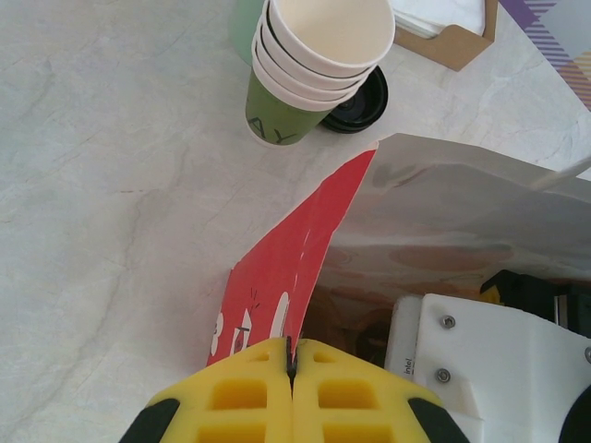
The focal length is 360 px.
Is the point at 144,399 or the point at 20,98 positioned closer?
the point at 144,399

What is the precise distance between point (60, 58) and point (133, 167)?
0.398 ft

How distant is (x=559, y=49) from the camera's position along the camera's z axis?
589 millimetres

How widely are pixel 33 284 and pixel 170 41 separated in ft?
0.852

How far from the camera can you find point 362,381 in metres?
0.070

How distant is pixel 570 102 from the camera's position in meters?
0.536

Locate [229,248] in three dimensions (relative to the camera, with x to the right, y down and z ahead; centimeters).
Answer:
(-5.6, 2.4, 33.5)

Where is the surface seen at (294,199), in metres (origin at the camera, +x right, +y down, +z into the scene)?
(0.004, -0.023, 0.365)

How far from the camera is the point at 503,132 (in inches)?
18.86

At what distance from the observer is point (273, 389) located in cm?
6.7

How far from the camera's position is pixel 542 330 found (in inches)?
5.48

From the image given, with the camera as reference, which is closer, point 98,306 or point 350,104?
point 98,306

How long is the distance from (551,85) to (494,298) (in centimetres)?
49.7

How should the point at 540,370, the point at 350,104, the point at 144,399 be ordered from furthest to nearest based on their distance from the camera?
the point at 350,104 → the point at 144,399 → the point at 540,370

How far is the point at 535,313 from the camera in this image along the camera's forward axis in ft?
0.573

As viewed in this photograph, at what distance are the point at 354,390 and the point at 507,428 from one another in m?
0.087

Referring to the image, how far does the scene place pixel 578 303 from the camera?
157 mm

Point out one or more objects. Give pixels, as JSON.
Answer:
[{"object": "loose black lid", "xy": [358, 92]}]
